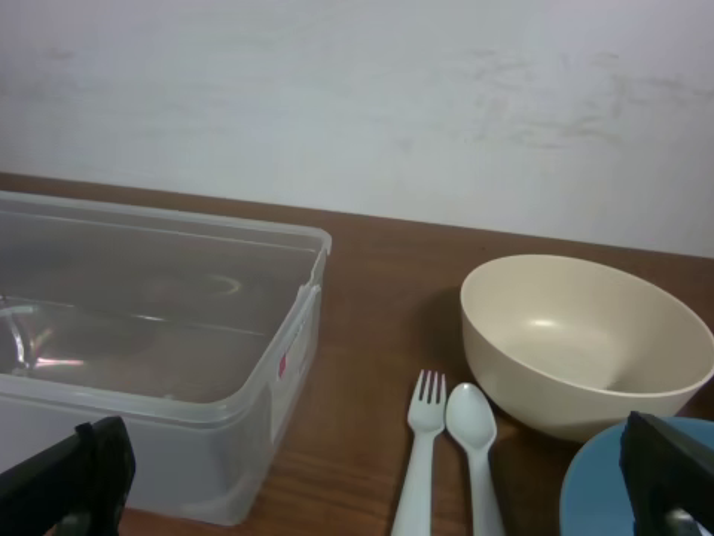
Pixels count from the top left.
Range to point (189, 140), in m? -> 0.643 m or so.
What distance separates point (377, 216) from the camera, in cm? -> Estimated at 63.9 cm.
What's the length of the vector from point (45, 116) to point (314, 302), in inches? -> They're about 23.0 in apart.
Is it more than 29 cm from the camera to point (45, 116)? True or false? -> True
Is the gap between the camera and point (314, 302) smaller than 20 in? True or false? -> True
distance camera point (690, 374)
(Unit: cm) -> Its depth is about 29.9 cm.
